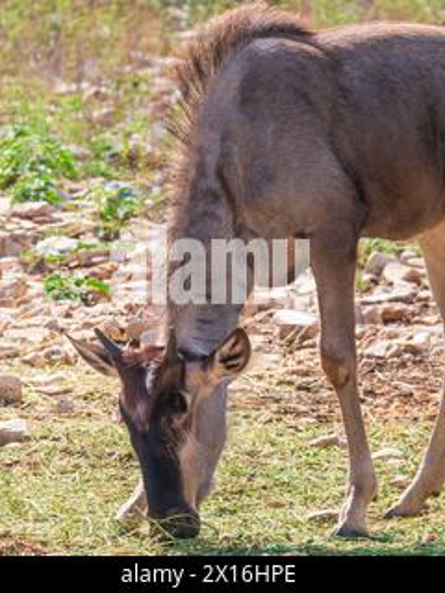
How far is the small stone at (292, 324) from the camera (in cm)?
1184.4
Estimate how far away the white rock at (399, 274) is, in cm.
1321.1
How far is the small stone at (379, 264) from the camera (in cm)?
1339.1
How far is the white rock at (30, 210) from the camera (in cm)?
1446.9
